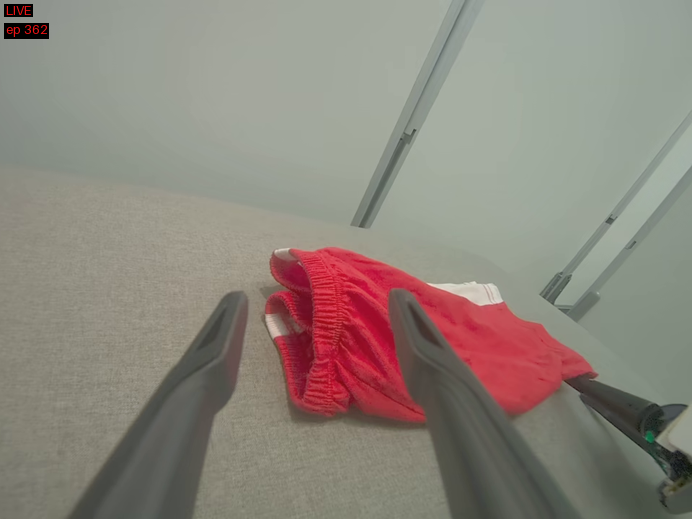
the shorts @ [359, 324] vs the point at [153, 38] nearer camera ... The shorts @ [359, 324]
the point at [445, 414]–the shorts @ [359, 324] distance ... 13 cm
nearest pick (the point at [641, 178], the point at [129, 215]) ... The point at [129, 215]
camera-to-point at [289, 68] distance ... 63 cm
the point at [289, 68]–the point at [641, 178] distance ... 119 cm
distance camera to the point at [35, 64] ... 48 cm
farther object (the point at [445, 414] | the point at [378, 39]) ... The point at [378, 39]
